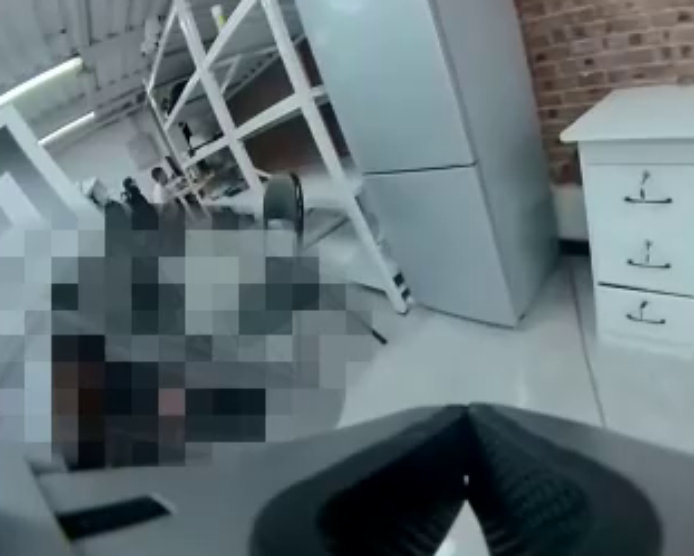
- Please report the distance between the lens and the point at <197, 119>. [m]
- 3.602 metres
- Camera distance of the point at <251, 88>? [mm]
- 2612 millimetres
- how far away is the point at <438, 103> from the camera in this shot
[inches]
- 31.1 inches
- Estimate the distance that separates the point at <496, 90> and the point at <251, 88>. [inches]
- 93.2 inches
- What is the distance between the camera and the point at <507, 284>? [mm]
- 1056 millimetres
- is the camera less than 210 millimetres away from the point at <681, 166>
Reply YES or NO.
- NO
